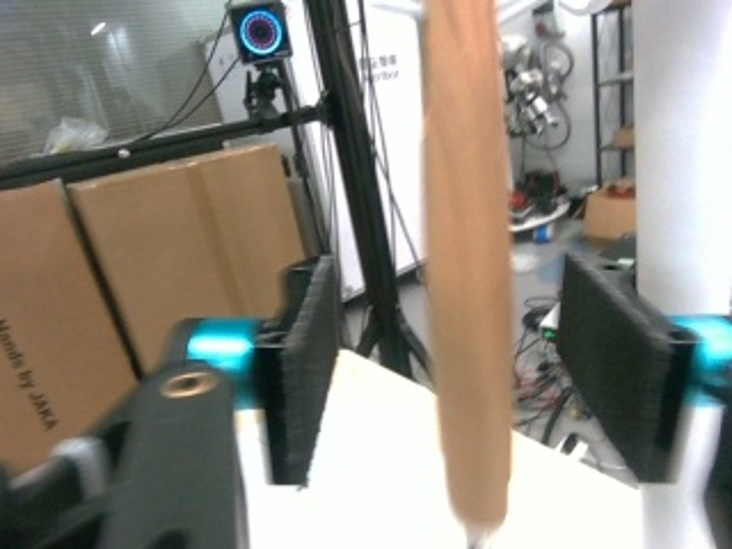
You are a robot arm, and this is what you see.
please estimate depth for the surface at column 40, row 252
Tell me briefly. I'd estimate 1.72 m.
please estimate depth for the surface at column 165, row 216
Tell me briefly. I'd estimate 1.86 m.
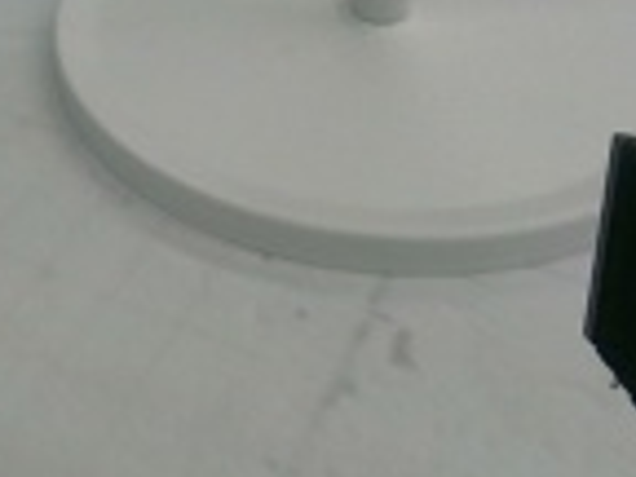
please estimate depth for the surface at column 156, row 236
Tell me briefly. I'd estimate 0.25 m.
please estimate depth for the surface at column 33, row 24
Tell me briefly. I'd estimate 0.31 m.
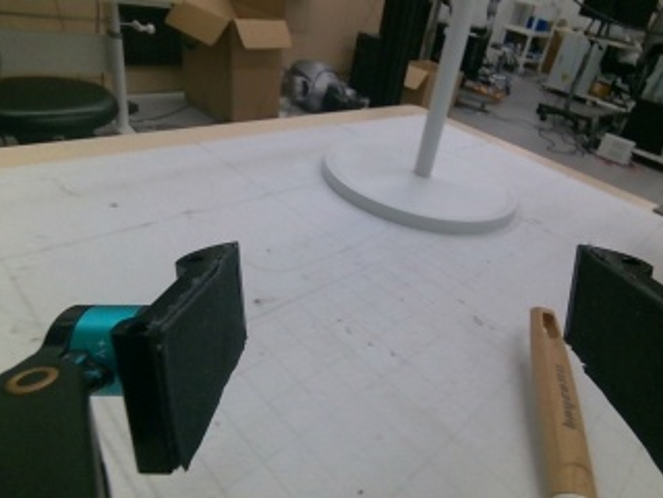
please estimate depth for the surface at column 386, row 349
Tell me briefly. I'd estimate 0.27 m.
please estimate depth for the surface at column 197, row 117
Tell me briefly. I'd estimate 2.45 m.
